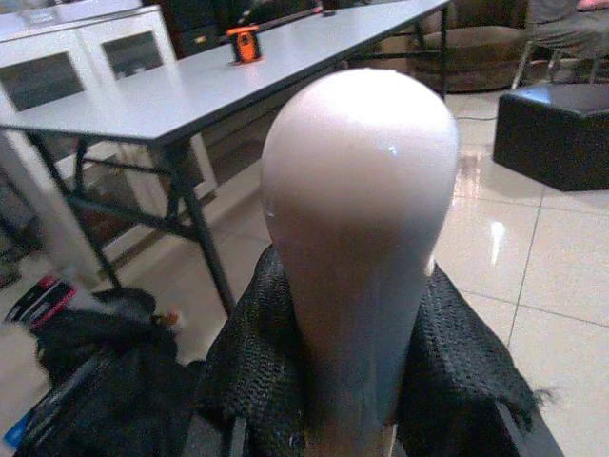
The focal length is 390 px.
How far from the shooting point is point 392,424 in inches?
2.90

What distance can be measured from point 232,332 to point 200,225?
2.219 ft

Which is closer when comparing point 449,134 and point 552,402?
point 449,134

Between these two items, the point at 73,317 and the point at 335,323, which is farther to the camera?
the point at 73,317

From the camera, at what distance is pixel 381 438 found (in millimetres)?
75

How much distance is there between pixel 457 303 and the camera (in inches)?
2.58

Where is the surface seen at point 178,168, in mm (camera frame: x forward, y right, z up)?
(635, -207, 100)

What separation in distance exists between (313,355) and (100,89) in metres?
1.225

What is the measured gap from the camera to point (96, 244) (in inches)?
44.00

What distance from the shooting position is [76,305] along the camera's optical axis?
86.9 centimetres

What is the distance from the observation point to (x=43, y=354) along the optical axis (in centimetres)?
83.7

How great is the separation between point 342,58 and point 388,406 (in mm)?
921

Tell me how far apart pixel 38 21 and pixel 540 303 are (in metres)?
1.663

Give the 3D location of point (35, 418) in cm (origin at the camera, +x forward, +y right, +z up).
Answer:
(72.1, -49.7, -34.5)

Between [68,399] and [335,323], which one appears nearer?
[335,323]

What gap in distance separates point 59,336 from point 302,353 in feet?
3.155

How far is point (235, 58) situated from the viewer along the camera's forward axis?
3.237 ft

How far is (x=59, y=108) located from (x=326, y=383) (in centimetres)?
110.5

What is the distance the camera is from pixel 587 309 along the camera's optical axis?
3.053 feet

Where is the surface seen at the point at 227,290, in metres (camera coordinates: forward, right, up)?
(0.808, -0.161, -0.125)

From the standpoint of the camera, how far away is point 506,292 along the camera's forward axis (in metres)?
1.013
